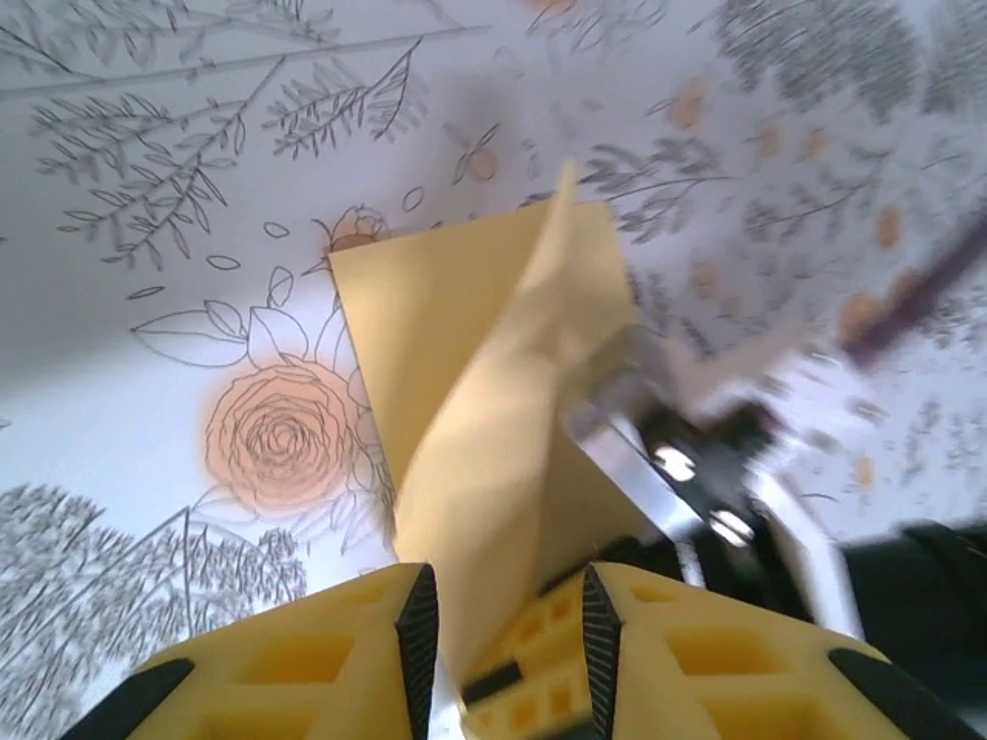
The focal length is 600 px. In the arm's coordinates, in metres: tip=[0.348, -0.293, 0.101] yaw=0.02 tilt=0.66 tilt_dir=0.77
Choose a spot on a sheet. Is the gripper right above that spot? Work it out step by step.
Sheet: at (461, 401)
Where the gripper would land: (356, 489)
Error right in the picture ≈ 0.022 m
Error up in the picture ≈ 0.025 m
Picture right, in the arm's axes = (cos(yaw), sin(yaw)) = (cos(0.02), sin(0.02)) = (1.000, 0.020)
Picture up, in the arm's axes = (-sin(yaw), cos(yaw)) = (-0.020, 1.000)
Move = error right * picture right + error up * picture up = 0.022 * (1.000, 0.020) + 0.025 * (-0.020, 1.000) = (0.021, 0.025) m
Goal = tip + move = (0.348, -0.293) + (0.021, 0.025) = (0.369, -0.268) m
Distance to move = sqrt(0.021^2 + 0.025^2) = 0.033 m
Lined up (within 0.02 m)? 0.033 >= 0.02, so no
